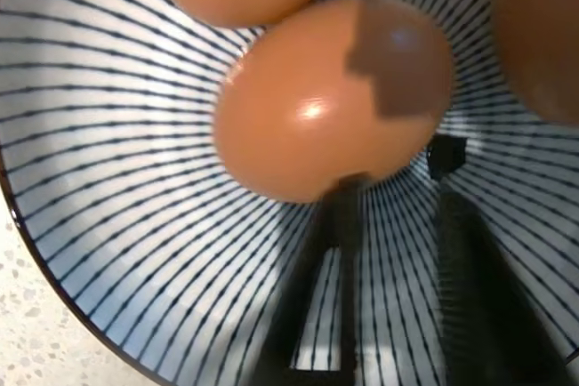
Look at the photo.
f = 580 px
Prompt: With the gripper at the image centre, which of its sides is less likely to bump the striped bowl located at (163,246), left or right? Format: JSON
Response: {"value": "right"}

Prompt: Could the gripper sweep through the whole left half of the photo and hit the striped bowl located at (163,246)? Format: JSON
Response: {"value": "yes"}

